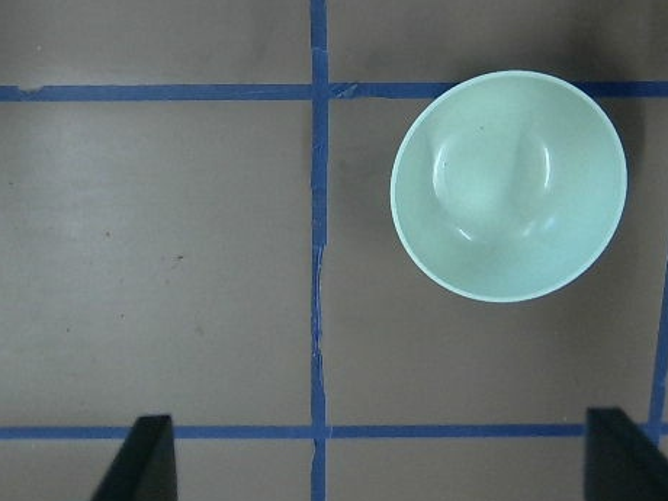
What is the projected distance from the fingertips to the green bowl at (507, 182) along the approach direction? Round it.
Approximately 28cm.
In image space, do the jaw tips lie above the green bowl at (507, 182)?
No.
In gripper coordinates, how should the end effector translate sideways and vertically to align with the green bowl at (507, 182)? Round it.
Right: 10cm / up: 3cm.
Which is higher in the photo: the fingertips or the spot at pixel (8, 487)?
The fingertips.
